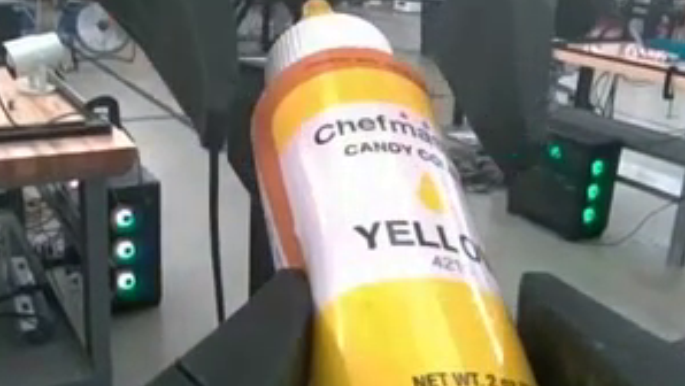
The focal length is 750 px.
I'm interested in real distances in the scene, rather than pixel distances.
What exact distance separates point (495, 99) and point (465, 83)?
0.014m

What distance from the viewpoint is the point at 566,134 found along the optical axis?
3641 millimetres

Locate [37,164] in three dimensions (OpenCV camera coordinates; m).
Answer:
(-0.681, -0.064, 1.656)

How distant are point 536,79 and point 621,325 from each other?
83 millimetres

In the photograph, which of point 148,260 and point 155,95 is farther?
point 155,95

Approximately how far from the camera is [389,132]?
0.368 ft

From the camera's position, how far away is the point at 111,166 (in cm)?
174.6

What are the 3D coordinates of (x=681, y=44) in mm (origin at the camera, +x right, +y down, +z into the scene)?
(1622, -710, 3564)

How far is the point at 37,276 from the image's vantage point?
7.470 ft

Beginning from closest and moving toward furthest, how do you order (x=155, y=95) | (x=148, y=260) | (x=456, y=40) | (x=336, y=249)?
(x=336, y=249) < (x=456, y=40) < (x=148, y=260) < (x=155, y=95)

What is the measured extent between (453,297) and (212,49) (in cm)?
6.7

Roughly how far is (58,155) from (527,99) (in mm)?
1664

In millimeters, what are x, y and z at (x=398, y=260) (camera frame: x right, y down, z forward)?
(7, 8, 93)

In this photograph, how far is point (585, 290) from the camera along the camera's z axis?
3.127 meters

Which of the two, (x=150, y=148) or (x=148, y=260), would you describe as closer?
(x=148, y=260)

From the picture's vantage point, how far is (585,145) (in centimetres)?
353.3

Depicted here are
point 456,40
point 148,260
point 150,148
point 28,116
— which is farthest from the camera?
point 150,148

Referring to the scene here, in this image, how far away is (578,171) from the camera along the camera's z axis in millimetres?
3578

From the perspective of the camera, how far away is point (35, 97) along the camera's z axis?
2.043 metres

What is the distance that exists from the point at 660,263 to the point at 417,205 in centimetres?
362.5

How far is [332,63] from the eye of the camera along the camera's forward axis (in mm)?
124

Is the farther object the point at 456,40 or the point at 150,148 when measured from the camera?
the point at 150,148
